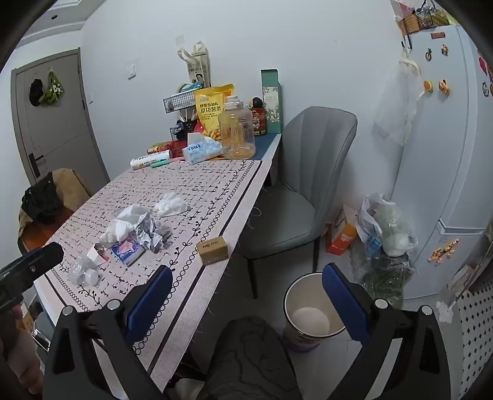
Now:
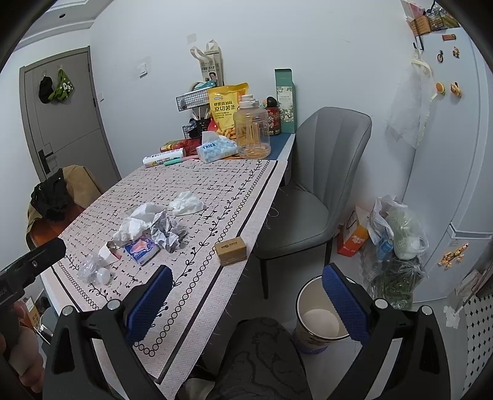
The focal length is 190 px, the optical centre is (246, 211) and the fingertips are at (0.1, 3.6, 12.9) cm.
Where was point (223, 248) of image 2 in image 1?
[204, 247]
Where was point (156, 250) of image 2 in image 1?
[141, 251]
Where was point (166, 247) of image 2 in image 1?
[150, 248]
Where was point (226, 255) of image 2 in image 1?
[207, 254]
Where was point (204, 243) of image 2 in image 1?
[187, 243]
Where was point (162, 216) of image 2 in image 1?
[147, 217]
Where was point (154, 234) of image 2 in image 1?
[139, 235]
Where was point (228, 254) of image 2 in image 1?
[209, 254]
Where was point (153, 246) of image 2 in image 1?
[138, 247]
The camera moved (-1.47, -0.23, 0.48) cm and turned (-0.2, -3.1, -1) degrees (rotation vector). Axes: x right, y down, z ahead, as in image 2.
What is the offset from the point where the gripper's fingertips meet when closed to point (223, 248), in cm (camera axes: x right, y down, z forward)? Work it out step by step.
Same point in image 1: (204, 247)
Lens distortion: small
Corrected for the turn = (204, 247) rotated by (0.2, 3.1, 1) degrees = (214, 245)
Disparity in x = 214 - 223 = -9 px, too small to triangulate
Depth ≈ 28.9 cm
Right of the camera = (x - centre x) · depth / focal length = (223 - 246) · 28.9 / 190 = -3.5 cm
Down from the camera = (y - centre y) · depth / focal length = (248 - 211) · 28.9 / 190 = 5.6 cm
Offset = (right, down, depth) - fingertips = (-3.5, 5.6, 28.9) - (0.1, 3.6, 12.9) = (-3.6, 2.0, 16.0) cm
Is that point where the fingertips would close? no
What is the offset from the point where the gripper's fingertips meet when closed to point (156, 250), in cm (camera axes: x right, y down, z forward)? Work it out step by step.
Same point in image 1: (141, 251)
Lens distortion: too large to triangulate
Depth ≈ 33.0 cm
Right of the camera ≈ -17.3 cm
Down from the camera ≈ 7.6 cm
Offset = (right, down, depth) - fingertips = (-17.3, 7.6, 33.0) - (0.1, 3.6, 12.9) = (-17.4, 4.0, 20.1) cm
Is that point where the fingertips would close? no
